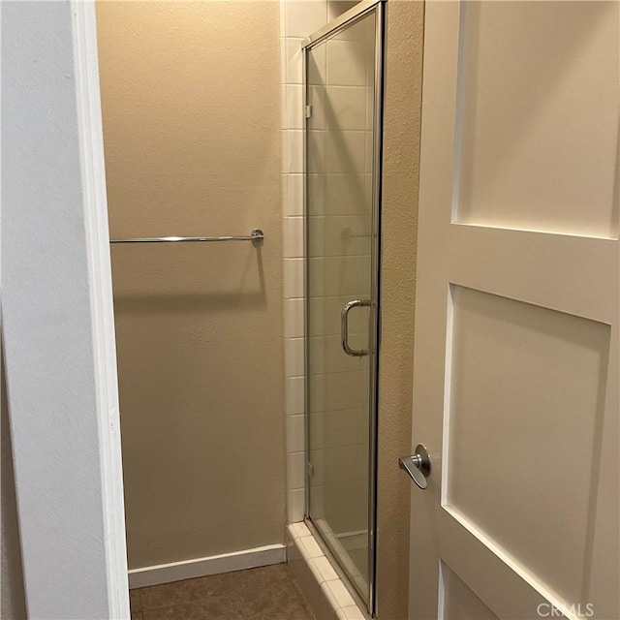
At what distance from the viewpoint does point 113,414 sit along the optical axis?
51cm

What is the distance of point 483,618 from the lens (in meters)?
1.11

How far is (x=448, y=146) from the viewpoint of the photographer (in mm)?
1131

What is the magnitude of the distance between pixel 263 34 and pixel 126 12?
43cm

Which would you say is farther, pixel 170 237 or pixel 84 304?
pixel 170 237

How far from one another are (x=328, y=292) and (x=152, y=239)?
0.60 metres

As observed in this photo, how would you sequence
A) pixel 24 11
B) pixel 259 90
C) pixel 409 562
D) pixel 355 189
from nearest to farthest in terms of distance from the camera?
pixel 24 11 → pixel 409 562 → pixel 355 189 → pixel 259 90

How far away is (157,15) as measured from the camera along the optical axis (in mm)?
2057

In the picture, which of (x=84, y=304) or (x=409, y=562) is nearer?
(x=84, y=304)

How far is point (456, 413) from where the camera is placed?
1.17m

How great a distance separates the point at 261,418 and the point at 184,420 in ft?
0.91

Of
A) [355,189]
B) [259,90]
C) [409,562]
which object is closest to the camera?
[409,562]

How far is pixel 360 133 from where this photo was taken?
70.9 inches

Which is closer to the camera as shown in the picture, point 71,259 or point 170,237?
point 71,259

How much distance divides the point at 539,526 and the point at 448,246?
18.7 inches

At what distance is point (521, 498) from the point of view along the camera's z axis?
1002 mm

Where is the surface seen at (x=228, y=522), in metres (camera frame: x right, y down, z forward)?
(-0.31, 0.80, 2.47)

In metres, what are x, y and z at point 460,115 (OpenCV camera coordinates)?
(0.25, -0.32, 1.10)

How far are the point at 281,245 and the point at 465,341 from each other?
1279mm

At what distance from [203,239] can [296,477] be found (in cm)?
96

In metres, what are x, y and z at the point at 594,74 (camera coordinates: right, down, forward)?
(0.35, -0.29, 0.81)

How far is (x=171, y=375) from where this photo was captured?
2.30m

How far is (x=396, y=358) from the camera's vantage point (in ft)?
5.29
